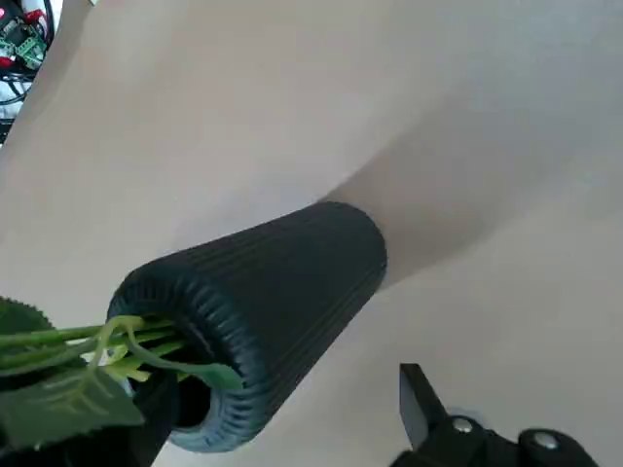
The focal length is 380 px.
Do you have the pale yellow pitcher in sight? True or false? false
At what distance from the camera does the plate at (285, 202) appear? no plate visible
